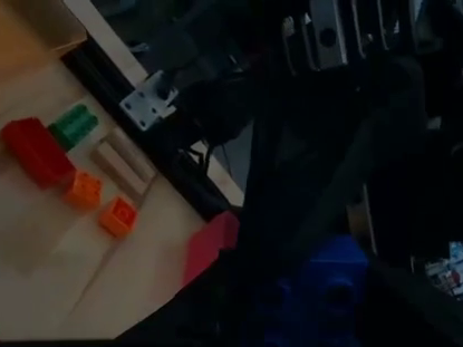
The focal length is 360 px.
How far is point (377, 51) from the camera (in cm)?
13.1
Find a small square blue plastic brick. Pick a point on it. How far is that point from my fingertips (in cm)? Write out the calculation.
Where the fingertips would meet: pixel (300, 267), depth ≈ 11.0 cm
Small square blue plastic brick: pixel (300, 324), depth ≈ 9.1 cm
Forward = object depth - fingertip depth = 9.1 - 11.0 = -1.9 cm
Right of the fingertips ≈ -0.2 cm
Down from the fingertips ≈ 1.1 cm
Total distance = sqrt(forward^2 + right^2 + down^2) = sqrt((-1.9)^2 + (-0.2)^2 + 1.1^2) = 2.2 cm
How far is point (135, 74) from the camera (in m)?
0.601
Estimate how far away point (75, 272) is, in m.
0.346
